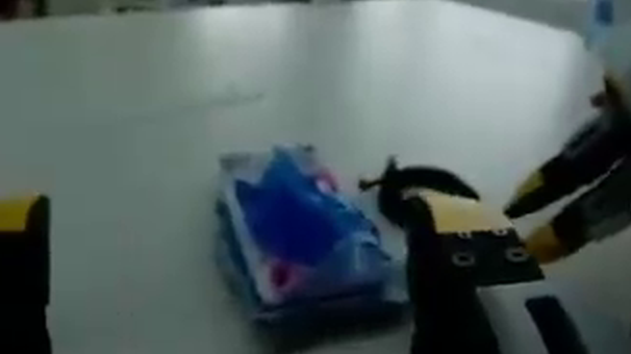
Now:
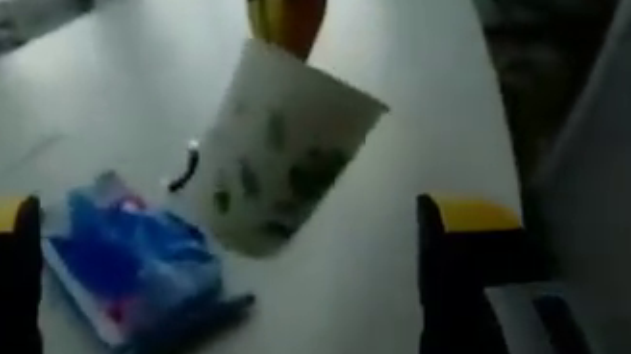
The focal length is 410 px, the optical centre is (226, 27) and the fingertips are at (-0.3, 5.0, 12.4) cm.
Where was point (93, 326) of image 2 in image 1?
[251, 277]
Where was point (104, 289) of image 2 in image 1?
[276, 247]
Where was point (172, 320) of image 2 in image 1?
[333, 298]
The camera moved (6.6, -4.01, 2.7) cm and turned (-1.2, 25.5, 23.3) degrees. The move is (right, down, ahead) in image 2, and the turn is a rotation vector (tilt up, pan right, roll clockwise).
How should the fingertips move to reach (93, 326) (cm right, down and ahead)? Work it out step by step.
Same point in image 1: (251, 277)
Lens distortion: too large to triangulate
Estimated depth ≈ 21.3 cm
Right of the camera ≈ -9.1 cm
Down from the camera ≈ 20.4 cm
From the fingertips = (right, down, depth) − fingertips = (-9.1, 20.4, 21.3) − (-0.3, 5.0, 12.4) = (-8.8, 15.4, 8.9) cm
Would the fingertips close on that exact spot? no
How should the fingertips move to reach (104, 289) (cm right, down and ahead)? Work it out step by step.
Same point in image 1: (276, 247)
Lens distortion: too large to triangulate
Estimated depth ≈ 23.6 cm
Right of the camera ≈ -8.6 cm
Down from the camera ≈ 18.5 cm
From the fingertips = (right, down, depth) − fingertips = (-8.6, 18.5, 23.6) − (-0.3, 5.0, 12.4) = (-8.3, 13.5, 11.2) cm
Would the fingertips close on that exact spot? no
